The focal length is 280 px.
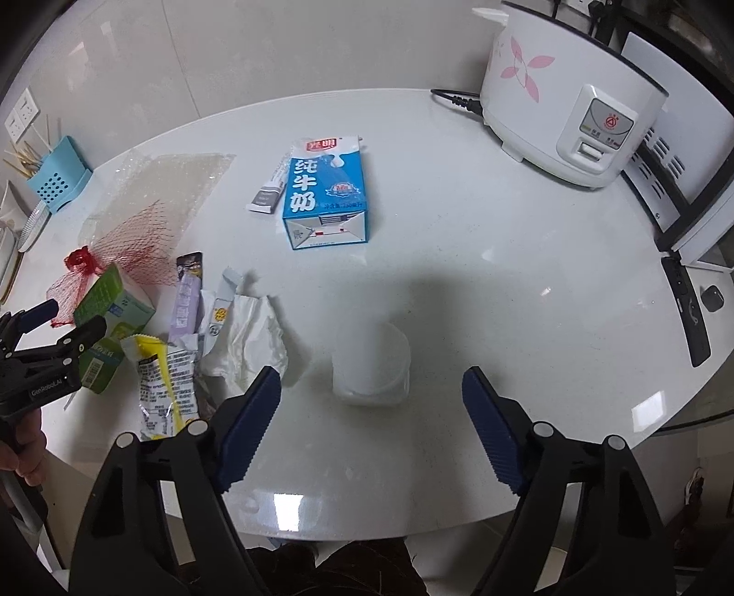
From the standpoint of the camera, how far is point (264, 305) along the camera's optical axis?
0.651 ft

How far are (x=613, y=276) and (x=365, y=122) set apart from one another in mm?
359

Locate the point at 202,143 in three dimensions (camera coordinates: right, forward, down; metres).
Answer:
(-0.256, 0.321, -0.234)

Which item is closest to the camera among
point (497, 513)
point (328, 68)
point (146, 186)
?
point (497, 513)

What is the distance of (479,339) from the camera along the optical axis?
203 mm

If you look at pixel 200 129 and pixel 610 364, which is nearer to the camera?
pixel 610 364

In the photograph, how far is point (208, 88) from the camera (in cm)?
30.8

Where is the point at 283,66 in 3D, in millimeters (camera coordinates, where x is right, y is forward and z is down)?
(-139, 309, -359)

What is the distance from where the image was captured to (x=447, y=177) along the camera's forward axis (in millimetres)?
277

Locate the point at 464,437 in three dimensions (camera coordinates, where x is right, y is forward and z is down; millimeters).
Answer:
(64, 174, 96)

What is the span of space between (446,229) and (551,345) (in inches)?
5.44

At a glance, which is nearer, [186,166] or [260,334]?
[260,334]

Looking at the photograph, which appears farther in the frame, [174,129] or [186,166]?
[174,129]

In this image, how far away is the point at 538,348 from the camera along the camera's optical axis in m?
0.20

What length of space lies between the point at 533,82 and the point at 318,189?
0.25 metres

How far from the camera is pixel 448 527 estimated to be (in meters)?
0.14

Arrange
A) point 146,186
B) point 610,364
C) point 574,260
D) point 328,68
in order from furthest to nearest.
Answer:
1. point 328,68
2. point 146,186
3. point 574,260
4. point 610,364

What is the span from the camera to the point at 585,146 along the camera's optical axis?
0.676 feet

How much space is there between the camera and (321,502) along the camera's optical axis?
154 mm

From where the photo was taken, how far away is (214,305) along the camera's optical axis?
18.2cm

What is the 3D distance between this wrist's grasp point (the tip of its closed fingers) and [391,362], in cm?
1.0

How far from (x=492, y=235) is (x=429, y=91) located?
31.6 cm

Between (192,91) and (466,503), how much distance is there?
0.63 metres

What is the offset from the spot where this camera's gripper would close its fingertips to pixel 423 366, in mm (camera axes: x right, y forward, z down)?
(34, 66, 11)

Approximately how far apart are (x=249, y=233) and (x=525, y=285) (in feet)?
0.84

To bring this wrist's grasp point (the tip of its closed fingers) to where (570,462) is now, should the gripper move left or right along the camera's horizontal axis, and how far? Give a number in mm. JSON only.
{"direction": "right", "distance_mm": 54}

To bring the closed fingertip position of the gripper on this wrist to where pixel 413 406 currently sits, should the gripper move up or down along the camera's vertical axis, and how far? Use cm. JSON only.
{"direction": "down", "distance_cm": 3.7}
